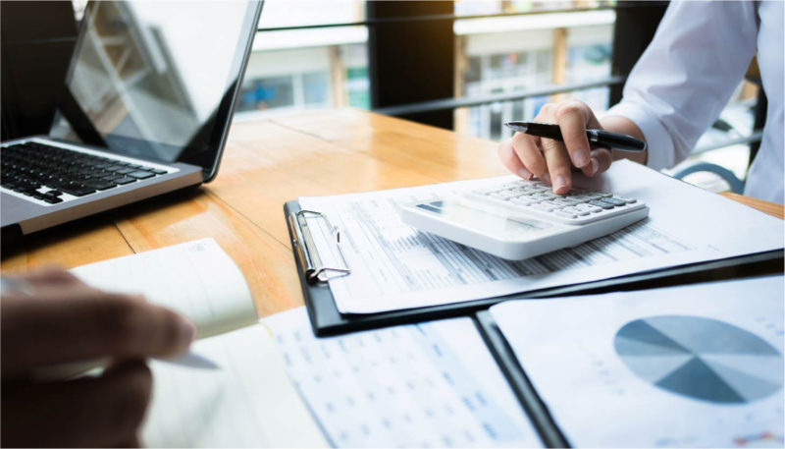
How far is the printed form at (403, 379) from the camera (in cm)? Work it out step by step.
Endpoints: (264, 321), (542, 447)
Actual span ≈ 13.4 cm
Span in pixels = √((542 − 264)² + (447 − 321)²) = 305 px
Focal length ≈ 560 px
Depth = focal length × actual span / span in pixels = 560 × 13.4 / 305 = 24.6 cm
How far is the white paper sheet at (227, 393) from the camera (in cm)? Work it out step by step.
Endpoints: (140, 438), (327, 441)
Actual span ≈ 7.6 cm
Span in pixels = √((327 − 140)² + (441 − 438)²) = 187 px
Depth = focal length × actual span / span in pixels = 560 × 7.6 / 187 = 22.8 cm
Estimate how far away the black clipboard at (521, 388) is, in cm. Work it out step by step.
Endpoints: (477, 312), (559, 448)
Actual span ≈ 6.9 cm
Span in pixels = √((559 − 477)² + (448 − 312)²) = 159 px
Depth = focal length × actual span / span in pixels = 560 × 6.9 / 159 = 24.3 cm
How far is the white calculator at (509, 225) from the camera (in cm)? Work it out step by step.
Endpoints: (418, 229), (642, 201)
Actual span ≈ 15.7 cm
Span in pixels = √((642 − 418)² + (229 − 201)²) = 226 px
Depth = focal length × actual span / span in pixels = 560 × 15.7 / 226 = 38.9 cm
